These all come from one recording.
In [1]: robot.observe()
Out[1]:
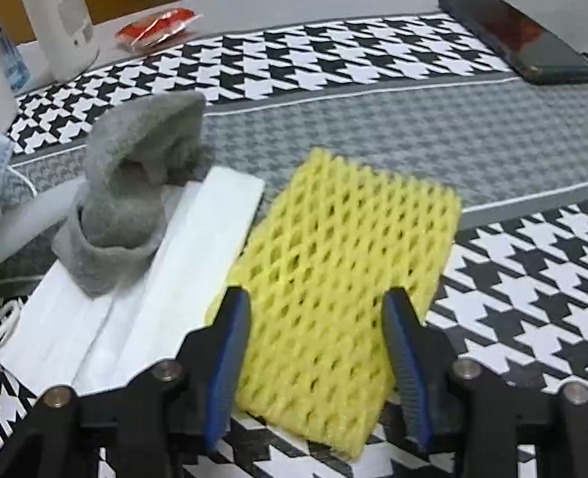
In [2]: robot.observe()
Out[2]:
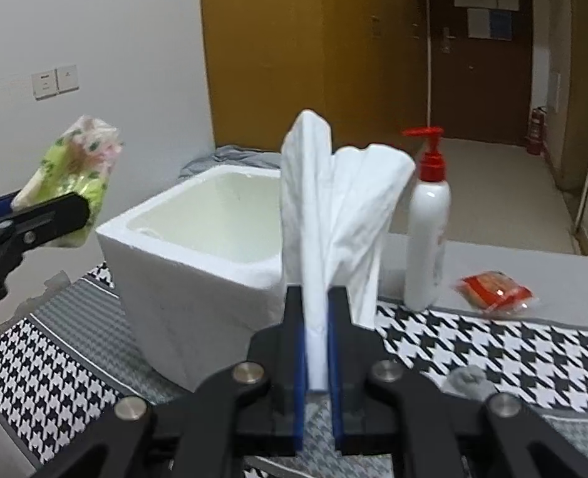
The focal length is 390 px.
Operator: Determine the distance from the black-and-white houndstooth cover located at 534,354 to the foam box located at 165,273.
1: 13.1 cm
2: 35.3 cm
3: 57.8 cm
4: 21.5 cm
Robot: 2
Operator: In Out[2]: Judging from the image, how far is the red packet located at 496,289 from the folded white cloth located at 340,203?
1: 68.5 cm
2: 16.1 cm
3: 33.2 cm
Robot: 3
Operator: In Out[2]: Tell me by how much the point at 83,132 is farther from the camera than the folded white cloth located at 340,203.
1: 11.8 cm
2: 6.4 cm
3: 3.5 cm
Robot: 3
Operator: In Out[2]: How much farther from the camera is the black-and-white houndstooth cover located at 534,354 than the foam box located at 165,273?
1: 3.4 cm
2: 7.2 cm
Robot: 2
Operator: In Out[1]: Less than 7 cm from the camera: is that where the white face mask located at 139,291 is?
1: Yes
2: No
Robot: 2
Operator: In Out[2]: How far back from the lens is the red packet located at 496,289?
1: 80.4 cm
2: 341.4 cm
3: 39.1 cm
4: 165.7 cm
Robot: 3
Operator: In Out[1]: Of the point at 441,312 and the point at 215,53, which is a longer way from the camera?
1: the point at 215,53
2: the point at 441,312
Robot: 1
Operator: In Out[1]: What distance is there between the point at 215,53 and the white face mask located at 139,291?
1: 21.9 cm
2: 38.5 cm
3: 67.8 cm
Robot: 1
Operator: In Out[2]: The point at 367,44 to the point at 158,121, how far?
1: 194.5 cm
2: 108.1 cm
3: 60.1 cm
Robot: 2
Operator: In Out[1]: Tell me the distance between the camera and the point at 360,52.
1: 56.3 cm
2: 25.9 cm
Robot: 2
